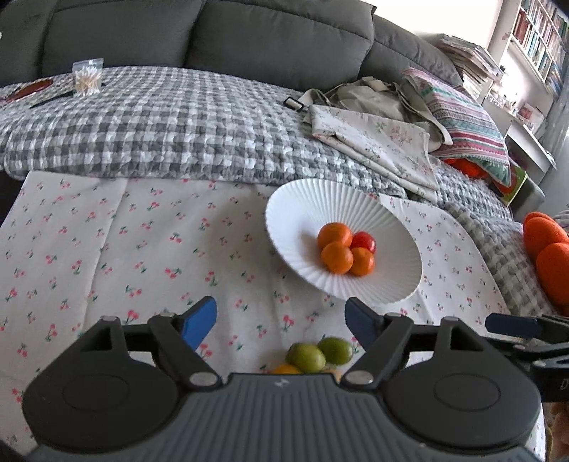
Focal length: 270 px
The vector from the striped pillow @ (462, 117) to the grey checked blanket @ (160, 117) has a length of 76.2 cm.
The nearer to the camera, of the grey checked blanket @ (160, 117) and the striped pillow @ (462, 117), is the grey checked blanket.
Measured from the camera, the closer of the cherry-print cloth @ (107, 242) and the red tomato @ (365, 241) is the cherry-print cloth.
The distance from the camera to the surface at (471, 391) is 4.3 cm.
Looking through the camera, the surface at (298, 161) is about 41.1 cm away.
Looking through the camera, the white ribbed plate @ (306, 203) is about 35.9 cm away.
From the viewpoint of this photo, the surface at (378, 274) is 31.2 cm away.
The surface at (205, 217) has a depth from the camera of 32.1 cm.
